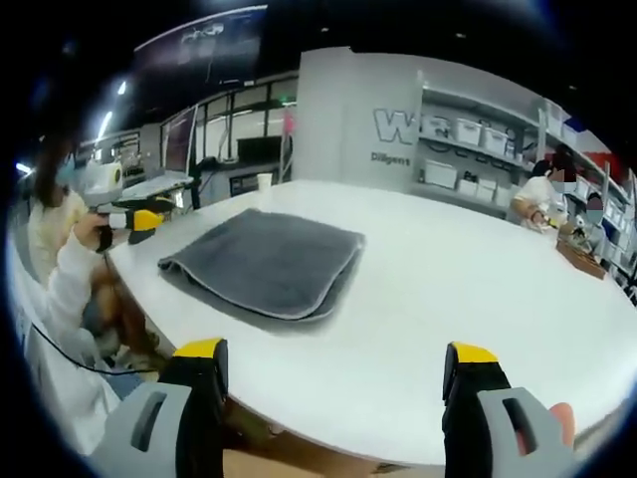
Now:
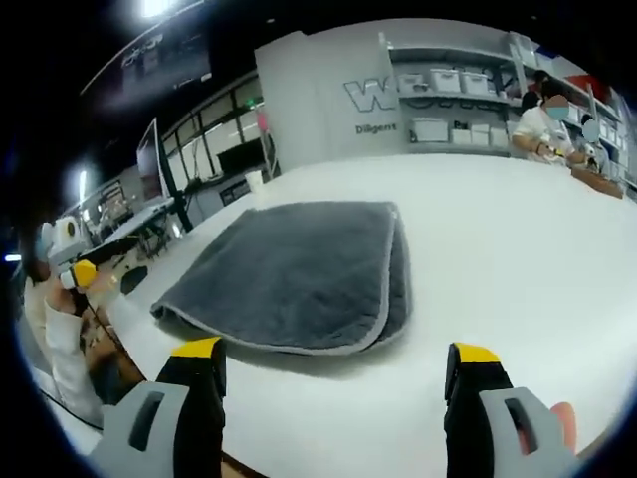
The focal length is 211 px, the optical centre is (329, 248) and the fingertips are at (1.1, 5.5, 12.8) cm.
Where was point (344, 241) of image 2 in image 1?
[314, 254]
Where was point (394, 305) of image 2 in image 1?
[325, 302]
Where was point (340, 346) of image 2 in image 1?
[281, 314]
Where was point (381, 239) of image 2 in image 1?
[340, 260]
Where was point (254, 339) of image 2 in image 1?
[231, 297]
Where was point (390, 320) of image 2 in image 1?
[317, 309]
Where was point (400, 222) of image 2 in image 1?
[361, 251]
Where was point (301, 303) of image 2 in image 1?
[269, 285]
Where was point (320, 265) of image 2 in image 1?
[291, 266]
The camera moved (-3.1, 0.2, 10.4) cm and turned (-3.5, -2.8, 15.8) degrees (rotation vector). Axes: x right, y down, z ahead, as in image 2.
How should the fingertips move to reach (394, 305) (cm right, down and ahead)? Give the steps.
Match in image 1: (325, 302)
Lens distortion: small
Corrected for the turn = (325, 302) rotated by (3.5, 2.8, -15.8) degrees = (348, 286)
Shift in x = 348 − 394 = -46 px
Pixels from centre = 348 − 329 = 19 px
Depth = (focal length × move right − pixels from centre × move ahead) ÷ shift = (211 × (-3.1) − 19 × 10.4) ÷ (-46) = (-654.1 − 197.6) ÷ (-46) = -851.7 ÷ (-46) = 18.5 cm
Right of the camera ≈ 6.0 cm
Down from the camera ≈ 5.3 cm
From the fingertips = (right, down, depth) − fingertips = (6.0, 5.3, 18.5) − (1.1, 5.5, 12.8) = (4.9, -0.2, 5.7) cm
Would the fingertips close on that exact spot? no
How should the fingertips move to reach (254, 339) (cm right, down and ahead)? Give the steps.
Match in image 1: (231, 297)
Lens distortion: significant, but it mostly cancels in the depth
Corrected for the turn = (231, 297) rotated by (3.5, 2.8, -15.8) degrees = (259, 305)
Shift in y = 305 − 339 = -34 px
Pixels from centre = 305 − 248 = 57 px
Depth = (focal length × move down − pixels from centre × move ahead) ÷ shift = (211 × 0.2 − 57 × 10.4) ÷ (-34) = (42.2 − 592.8) ÷ (-34) = -550.6 ÷ (-34) = 16.2 cm
Right of the camera ≈ -6.5 cm
Down from the camera ≈ 7.8 cm
From the fingertips = (right, down, depth) − fingertips = (-6.5, 7.8, 16.2) − (1.1, 5.5, 12.8) = (-7.6, 2.3, 3.4) cm
Would the fingertips close on that exact spot? no
